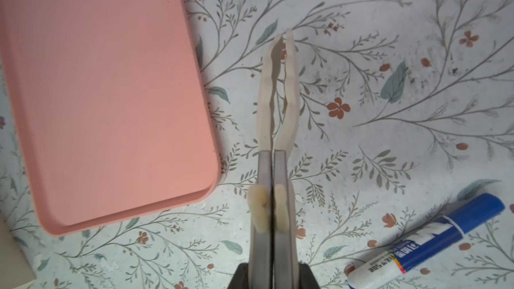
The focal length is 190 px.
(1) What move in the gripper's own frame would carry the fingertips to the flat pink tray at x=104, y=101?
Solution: 201 millimeters to the left / 47 millimeters up / 180 millimeters forward
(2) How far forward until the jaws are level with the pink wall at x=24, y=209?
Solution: no pink wall in view
